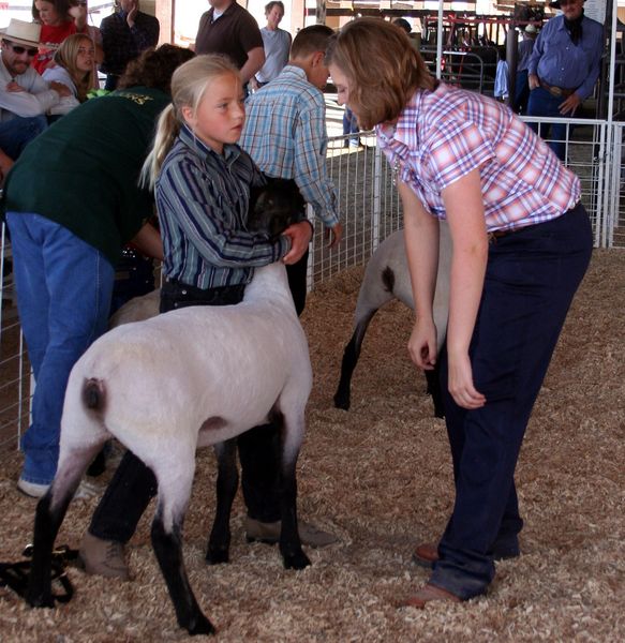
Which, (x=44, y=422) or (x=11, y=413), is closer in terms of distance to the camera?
(x=44, y=422)

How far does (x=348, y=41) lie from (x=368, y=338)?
13.4 feet

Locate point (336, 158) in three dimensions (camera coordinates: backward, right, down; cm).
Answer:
(-1048, 24, -163)

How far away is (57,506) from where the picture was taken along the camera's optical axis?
2.95 metres

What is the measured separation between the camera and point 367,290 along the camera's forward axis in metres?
5.54

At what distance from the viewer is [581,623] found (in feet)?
9.68

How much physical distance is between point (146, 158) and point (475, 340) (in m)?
1.44

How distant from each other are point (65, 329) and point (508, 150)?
5.67 feet

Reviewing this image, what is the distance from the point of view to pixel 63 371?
3709 mm

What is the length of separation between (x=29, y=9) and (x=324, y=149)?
1136cm

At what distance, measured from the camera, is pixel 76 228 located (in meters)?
3.61

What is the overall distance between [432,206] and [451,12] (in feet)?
51.0

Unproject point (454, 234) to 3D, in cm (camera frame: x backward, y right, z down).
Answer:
(-270, 36, -22)

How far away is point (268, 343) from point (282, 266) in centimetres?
40

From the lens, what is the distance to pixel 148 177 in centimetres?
369

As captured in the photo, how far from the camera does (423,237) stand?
314cm

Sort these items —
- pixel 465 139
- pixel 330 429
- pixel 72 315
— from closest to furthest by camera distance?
pixel 465 139
pixel 72 315
pixel 330 429

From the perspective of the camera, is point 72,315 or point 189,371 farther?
point 72,315

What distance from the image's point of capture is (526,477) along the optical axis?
4.41 meters

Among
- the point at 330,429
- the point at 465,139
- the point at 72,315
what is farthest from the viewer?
the point at 330,429

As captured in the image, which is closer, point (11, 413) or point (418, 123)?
point (418, 123)

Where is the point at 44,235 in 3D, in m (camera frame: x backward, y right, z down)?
(-3.67, -0.94, -0.30)

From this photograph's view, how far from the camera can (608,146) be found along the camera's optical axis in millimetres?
9062
